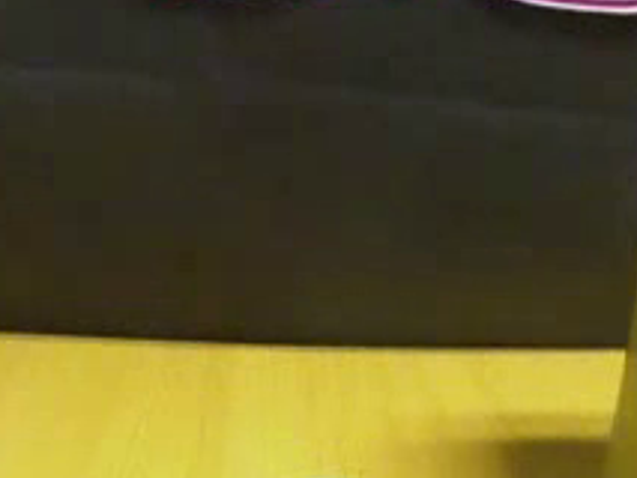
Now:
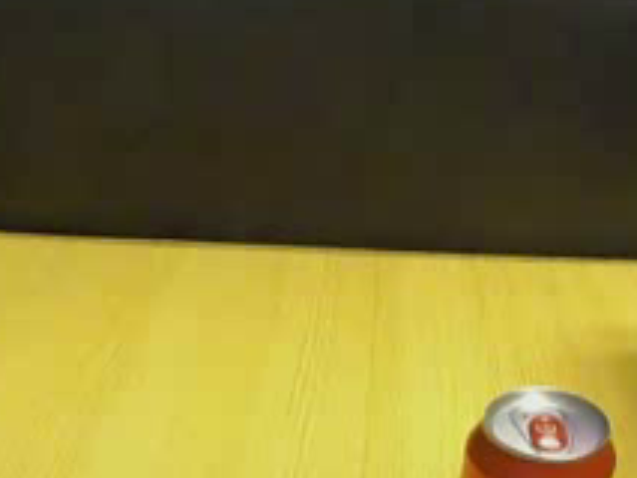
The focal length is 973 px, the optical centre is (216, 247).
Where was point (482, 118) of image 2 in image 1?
[303, 214]
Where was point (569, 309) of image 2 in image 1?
[397, 397]
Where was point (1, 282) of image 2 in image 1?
out of view
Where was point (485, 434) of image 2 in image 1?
out of view
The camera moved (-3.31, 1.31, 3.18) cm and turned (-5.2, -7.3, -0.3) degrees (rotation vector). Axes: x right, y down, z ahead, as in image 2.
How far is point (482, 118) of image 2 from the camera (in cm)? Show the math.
Match in image 1: (303, 214)
Lens distortion: too large to triangulate
Depth ≈ 65.6 cm
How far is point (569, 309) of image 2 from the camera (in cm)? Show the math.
Match in image 1: (397, 397)
Lens distortion: too large to triangulate
Depth ≈ 67.7 cm
